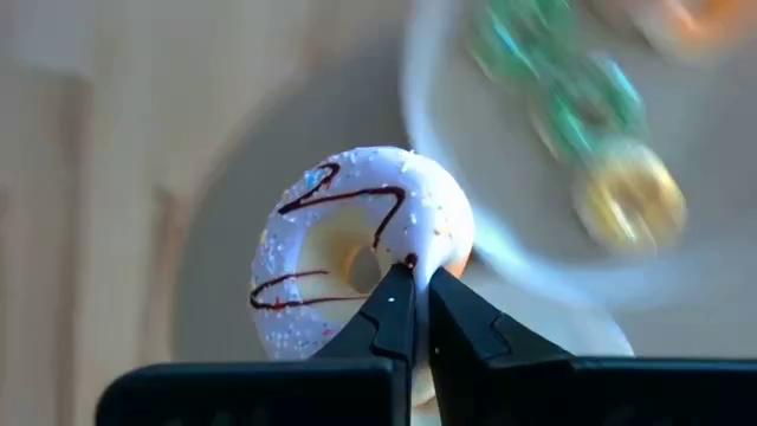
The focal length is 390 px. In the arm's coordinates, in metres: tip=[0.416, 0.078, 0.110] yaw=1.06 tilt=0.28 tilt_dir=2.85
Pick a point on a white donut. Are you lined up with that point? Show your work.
White donut: pixel (380, 200)
Going straight down, the gripper lands at: (412, 231)
Error right in the image ≈ -0.010 m
Error up in the image ≈ 0.023 m
Image right, in the arm's axes = (cos(yaw), sin(yaw)) = (cos(1.06), sin(1.06)) = (0.489, 0.872)
Image up, in the arm's axes = (-sin(yaw), cos(yaw)) = (-0.872, 0.489)
Move = error right × image right + error up × image up = -0.010 × (0.489, 0.872) + 0.023 × (-0.872, 0.489) = (-0.025, 0.003) m
New position = tip + move = (0.416, 0.078) + (-0.025, 0.003) = (0.391, 0.081) m
Distance to move = √((-0.025)² + 0.003²) = 0.025 m
Lined up (within 0.02 m)? 0.025 ≥ 0.02, so no
